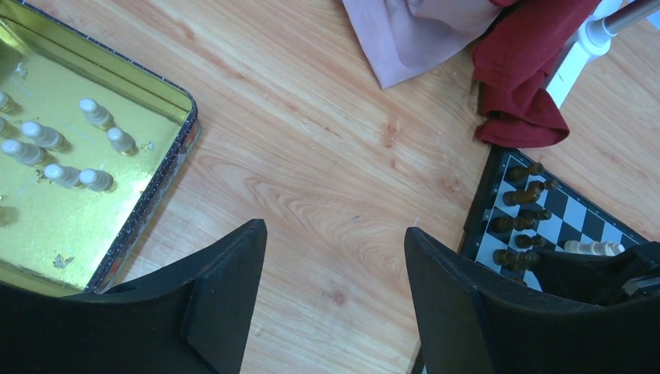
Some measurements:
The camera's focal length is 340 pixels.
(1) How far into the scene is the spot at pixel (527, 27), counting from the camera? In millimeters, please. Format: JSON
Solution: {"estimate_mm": 228}
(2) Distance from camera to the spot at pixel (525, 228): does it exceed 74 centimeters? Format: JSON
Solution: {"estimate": false}
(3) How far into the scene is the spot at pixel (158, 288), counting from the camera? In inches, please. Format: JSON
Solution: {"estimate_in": 2.9}
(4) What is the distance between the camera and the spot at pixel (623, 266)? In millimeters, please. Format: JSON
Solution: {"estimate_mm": 226}
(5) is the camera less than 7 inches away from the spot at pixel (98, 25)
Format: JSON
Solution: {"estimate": false}
